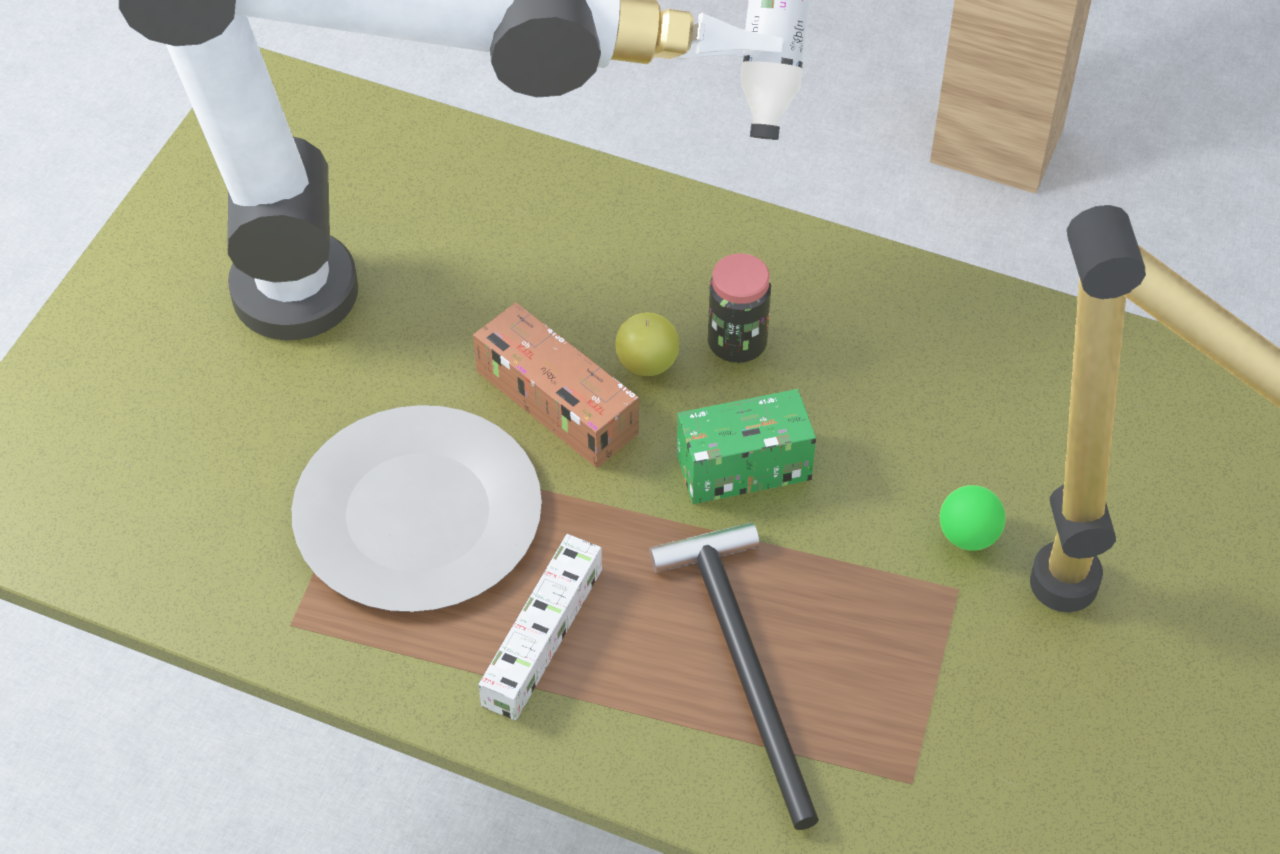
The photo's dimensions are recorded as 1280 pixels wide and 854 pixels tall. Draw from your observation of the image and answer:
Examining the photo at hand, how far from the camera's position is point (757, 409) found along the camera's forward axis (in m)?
2.26

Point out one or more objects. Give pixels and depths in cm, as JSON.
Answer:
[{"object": "box", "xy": [557, 384], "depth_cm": 229.3}, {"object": "hammer", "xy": [743, 652], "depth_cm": 214.4}]

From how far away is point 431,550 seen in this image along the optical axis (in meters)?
2.24

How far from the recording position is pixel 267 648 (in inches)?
85.77

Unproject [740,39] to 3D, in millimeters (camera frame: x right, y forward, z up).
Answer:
(100, 2175, 387)

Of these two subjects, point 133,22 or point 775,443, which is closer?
point 133,22

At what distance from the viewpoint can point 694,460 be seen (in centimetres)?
222.1

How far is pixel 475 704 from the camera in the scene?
7.022ft

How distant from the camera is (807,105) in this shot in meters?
3.82

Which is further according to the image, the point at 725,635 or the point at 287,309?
the point at 287,309

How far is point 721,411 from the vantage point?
2258 millimetres

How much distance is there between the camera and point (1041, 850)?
6.714 feet

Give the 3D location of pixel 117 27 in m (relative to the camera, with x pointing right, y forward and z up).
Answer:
(-0.945, 3.939, 0.722)

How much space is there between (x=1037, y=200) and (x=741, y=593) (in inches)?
65.71

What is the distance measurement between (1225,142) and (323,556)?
212.9 centimetres

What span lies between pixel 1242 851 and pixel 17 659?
1841 mm

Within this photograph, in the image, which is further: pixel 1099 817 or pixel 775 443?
pixel 775 443

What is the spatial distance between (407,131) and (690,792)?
934 millimetres
